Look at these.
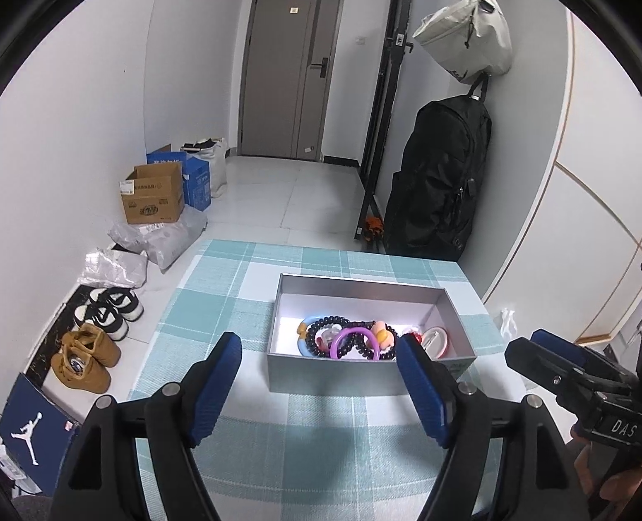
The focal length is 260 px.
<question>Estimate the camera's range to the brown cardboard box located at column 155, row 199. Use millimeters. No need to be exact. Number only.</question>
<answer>876</answer>
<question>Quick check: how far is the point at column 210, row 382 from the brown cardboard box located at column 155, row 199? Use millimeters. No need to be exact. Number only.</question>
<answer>1076</answer>
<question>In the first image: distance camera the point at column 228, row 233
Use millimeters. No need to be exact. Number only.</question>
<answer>1191</answer>
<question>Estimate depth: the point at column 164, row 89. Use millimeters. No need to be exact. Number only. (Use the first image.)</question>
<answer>960</answer>
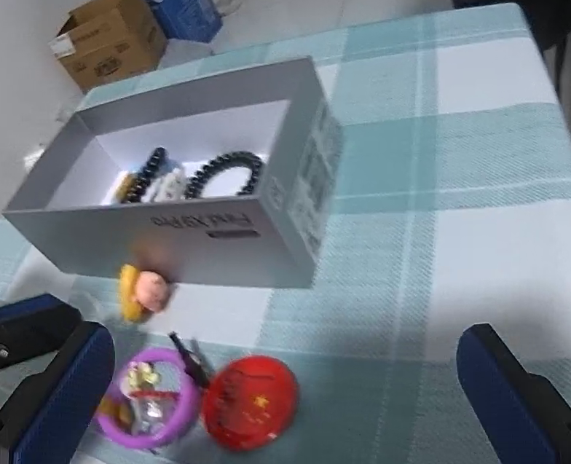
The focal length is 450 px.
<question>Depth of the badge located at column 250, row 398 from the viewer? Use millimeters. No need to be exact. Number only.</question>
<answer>171</answer>
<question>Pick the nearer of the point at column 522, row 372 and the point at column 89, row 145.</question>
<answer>point at column 522, row 372</answer>
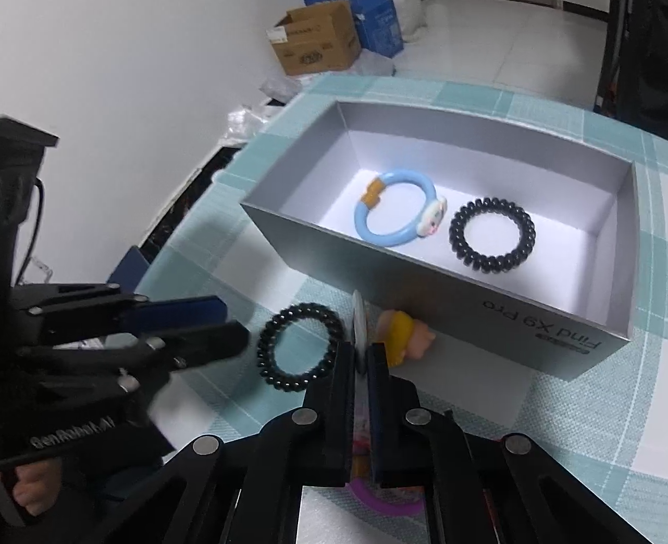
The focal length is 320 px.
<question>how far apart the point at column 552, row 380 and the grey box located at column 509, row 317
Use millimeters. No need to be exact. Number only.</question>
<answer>58</answer>
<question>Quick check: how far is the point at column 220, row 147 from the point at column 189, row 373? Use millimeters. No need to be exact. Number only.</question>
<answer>1011</answer>
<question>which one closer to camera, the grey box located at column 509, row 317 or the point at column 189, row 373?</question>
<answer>grey box located at column 509, row 317</answer>
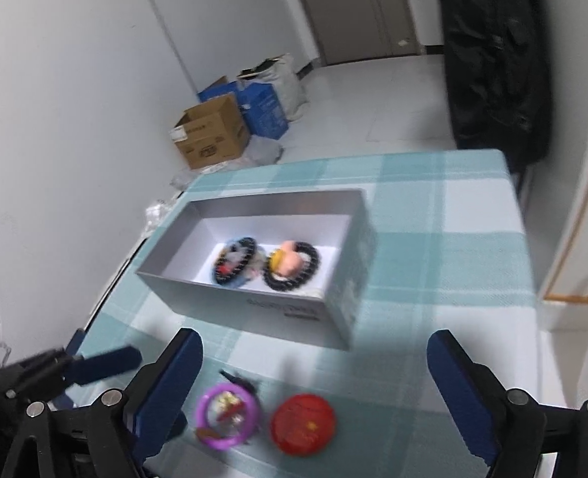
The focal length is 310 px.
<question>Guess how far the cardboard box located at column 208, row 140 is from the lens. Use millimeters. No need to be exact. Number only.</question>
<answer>1151</answer>
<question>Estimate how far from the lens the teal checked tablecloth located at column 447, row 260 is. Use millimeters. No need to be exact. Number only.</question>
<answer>215</answer>
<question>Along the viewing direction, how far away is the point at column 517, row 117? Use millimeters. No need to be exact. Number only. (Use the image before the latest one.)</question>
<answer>218</answer>
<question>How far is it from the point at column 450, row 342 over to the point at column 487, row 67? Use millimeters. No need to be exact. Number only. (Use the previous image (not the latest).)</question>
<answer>1271</answer>
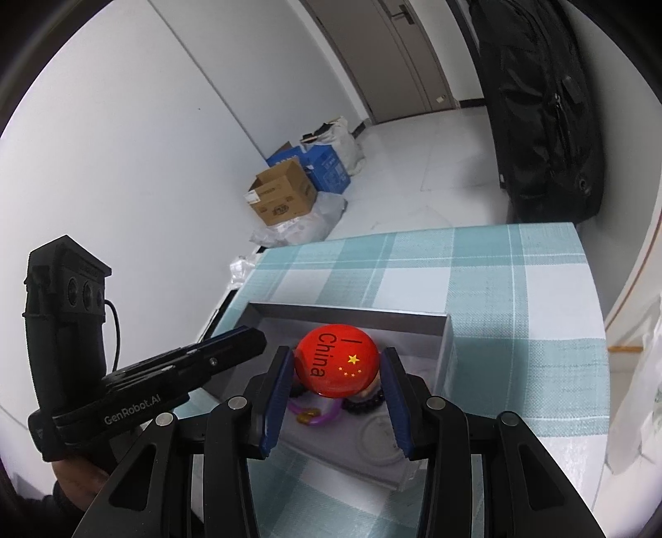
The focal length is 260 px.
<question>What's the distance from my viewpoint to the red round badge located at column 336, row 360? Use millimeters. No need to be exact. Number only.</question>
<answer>119</answer>
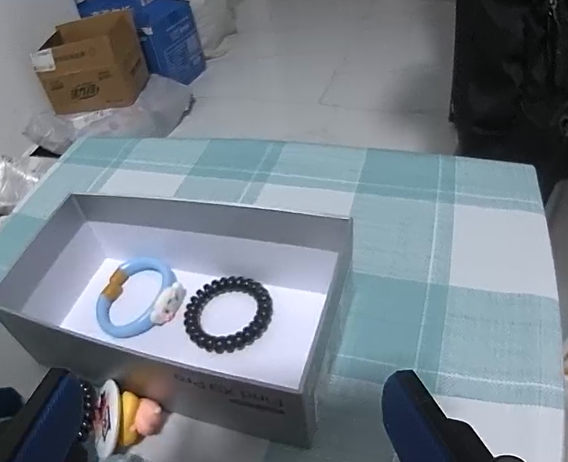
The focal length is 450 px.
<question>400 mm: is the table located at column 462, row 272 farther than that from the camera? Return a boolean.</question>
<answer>false</answer>
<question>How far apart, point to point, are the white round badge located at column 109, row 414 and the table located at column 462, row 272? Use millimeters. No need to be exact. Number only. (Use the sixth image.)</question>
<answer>215</answer>
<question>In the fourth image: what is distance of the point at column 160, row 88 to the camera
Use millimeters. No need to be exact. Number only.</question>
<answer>1137</answer>
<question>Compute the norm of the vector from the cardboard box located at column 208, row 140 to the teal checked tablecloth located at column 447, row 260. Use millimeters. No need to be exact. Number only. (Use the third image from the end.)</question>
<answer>1120</answer>
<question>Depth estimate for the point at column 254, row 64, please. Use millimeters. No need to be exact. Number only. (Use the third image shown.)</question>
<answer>961</answer>
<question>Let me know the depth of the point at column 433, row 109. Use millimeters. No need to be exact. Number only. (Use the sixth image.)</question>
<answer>1178</answer>
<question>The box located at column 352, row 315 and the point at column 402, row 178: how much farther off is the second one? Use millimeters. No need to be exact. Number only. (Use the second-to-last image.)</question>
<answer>1039</answer>
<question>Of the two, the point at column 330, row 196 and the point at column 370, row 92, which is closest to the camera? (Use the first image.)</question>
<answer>point at column 330, row 196</answer>
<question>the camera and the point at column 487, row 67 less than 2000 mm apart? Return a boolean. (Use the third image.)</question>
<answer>true</answer>
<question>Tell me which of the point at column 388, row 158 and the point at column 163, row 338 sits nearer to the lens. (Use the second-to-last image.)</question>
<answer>point at column 163, row 338</answer>
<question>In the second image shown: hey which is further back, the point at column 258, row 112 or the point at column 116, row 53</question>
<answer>point at column 116, row 53</answer>
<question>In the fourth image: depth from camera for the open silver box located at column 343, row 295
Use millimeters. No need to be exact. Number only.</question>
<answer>181</answer>
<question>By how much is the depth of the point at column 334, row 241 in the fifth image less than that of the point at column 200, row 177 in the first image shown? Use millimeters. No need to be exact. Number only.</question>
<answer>849</answer>
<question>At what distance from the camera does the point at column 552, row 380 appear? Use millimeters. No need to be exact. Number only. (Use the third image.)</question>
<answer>122</answer>
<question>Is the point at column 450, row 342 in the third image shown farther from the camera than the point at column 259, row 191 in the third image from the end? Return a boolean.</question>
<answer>false</answer>
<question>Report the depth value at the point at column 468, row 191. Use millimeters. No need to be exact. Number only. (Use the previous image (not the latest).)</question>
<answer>929</answer>
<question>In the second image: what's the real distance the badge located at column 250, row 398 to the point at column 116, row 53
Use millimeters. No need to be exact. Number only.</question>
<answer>1155</answer>
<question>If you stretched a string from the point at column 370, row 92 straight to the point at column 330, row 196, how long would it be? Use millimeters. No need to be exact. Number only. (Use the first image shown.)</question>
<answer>1244</answer>
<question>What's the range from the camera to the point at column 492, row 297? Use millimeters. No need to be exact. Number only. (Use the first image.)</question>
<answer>481</answer>
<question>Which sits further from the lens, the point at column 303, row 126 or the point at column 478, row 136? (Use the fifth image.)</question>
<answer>point at column 303, row 126</answer>
